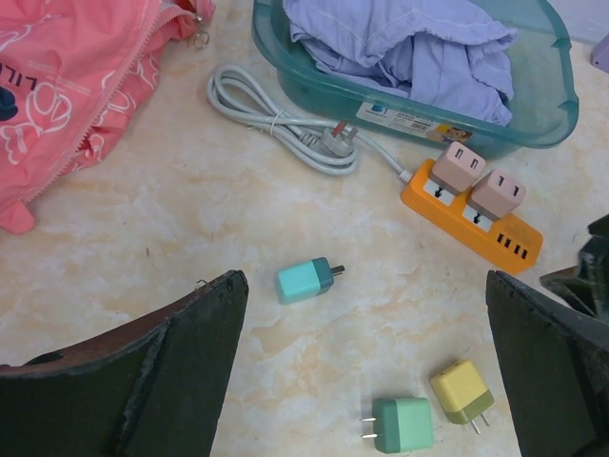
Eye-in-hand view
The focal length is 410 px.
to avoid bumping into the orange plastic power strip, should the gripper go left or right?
left
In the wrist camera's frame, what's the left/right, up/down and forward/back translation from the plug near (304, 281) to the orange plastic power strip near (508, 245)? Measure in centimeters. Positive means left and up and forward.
-20.4, 2.7, 8.6
